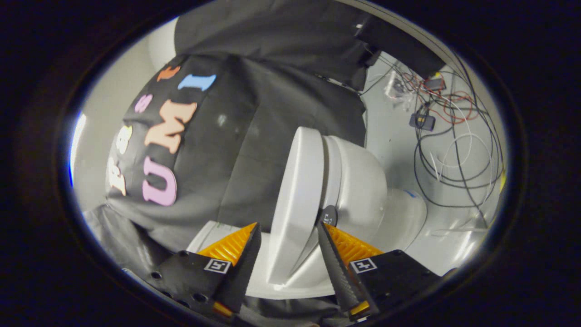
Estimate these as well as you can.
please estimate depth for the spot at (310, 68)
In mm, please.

Approximately 878 mm

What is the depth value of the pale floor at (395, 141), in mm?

Approximately 543 mm

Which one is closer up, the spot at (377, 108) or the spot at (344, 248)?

The spot at (344, 248)

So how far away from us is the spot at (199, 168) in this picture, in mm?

Approximately 683 mm

